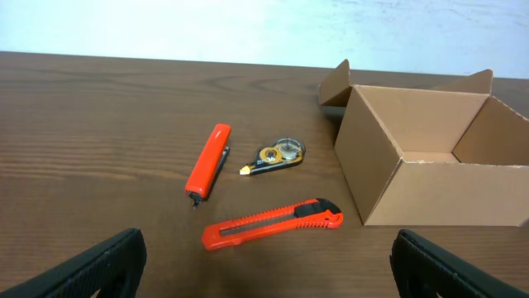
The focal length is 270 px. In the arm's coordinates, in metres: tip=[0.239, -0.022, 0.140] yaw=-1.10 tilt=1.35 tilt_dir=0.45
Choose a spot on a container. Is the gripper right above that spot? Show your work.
Container: at (430, 179)
Going straight down, the gripper lands: below the picture
Error right in the picture ≈ 0.152 m
Error up in the picture ≈ 0.116 m
Picture right, in the arm's axes = (cos(yaw), sin(yaw)) = (cos(-1.10), sin(-1.10)) = (0.454, -0.891)
Picture up, in the arm's axes = (-sin(yaw), cos(yaw)) = (0.891, 0.454)
Move = error right × picture right + error up × picture up = 0.152 × (0.454, -0.891) + 0.116 × (0.891, 0.454) = (0.172, -0.083) m
New position = tip + move = (0.239, -0.022) + (0.172, -0.083) = (0.411, -0.105) m
Distance to move = √(0.172² + (-0.083)²) = 0.191 m
Lined up (within 0.02 m)? 0.191 ≥ 0.02, so no
